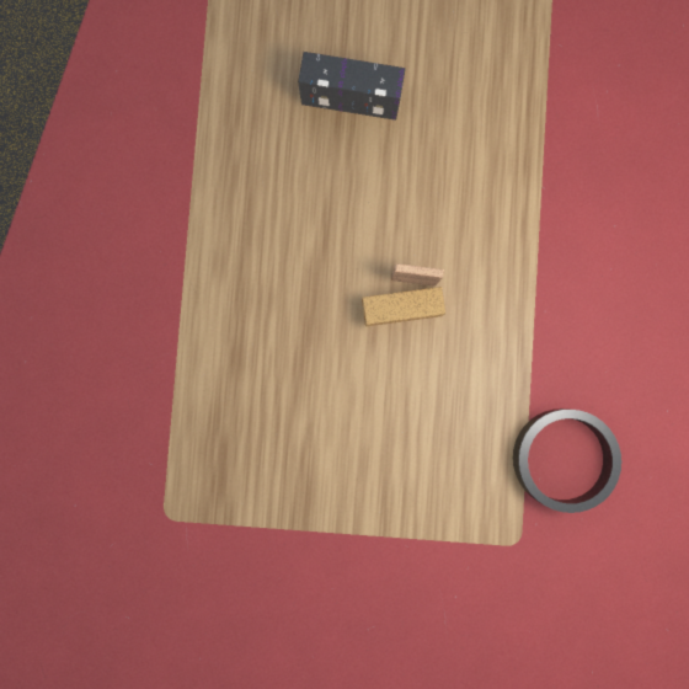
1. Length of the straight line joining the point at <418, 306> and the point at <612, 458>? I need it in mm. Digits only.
220
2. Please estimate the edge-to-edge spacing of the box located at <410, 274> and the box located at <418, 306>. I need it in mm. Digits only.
4
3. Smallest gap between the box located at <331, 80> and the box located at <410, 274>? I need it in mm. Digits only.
147
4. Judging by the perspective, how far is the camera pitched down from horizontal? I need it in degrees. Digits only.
86
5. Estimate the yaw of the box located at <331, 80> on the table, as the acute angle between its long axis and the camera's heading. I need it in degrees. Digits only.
81
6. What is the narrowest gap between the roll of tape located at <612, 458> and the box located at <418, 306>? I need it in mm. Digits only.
126
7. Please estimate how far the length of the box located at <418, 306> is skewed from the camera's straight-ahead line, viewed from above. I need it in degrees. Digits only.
82
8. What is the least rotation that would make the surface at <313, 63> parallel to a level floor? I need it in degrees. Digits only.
0
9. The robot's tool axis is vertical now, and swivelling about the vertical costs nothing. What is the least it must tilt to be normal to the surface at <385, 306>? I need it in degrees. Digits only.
0
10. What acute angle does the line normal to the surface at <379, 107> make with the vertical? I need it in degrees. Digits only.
90
